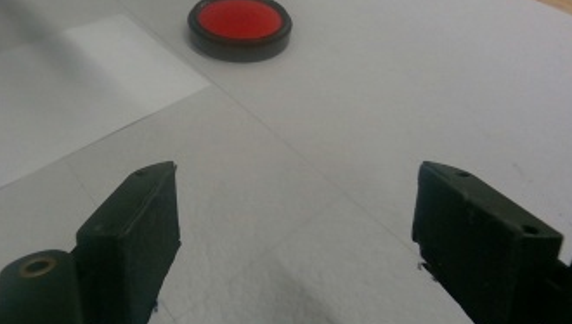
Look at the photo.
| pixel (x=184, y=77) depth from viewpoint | 22 cm |
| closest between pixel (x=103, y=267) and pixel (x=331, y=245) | pixel (x=103, y=267) |
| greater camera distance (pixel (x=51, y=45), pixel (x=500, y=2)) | pixel (x=500, y=2) |
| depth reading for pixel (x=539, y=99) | 25 cm |
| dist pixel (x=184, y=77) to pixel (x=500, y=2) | 28 cm |
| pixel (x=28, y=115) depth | 19 cm |
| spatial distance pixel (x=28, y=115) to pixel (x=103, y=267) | 17 cm |
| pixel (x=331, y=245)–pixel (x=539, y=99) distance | 18 cm |
